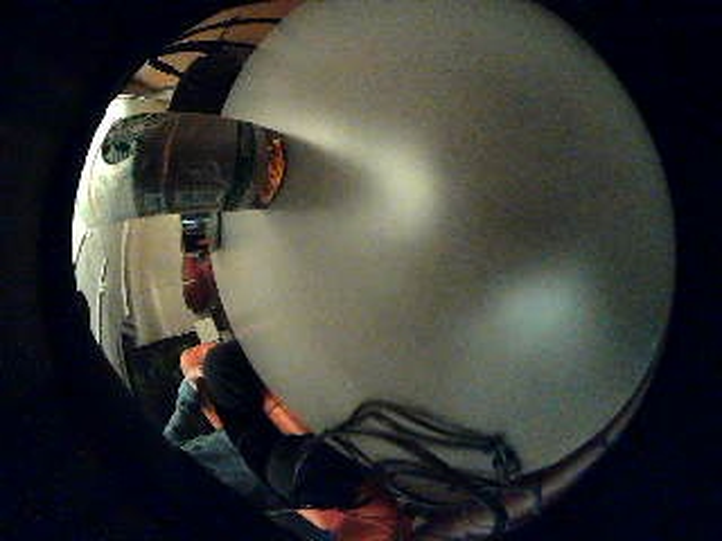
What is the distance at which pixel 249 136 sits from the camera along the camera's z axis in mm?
57
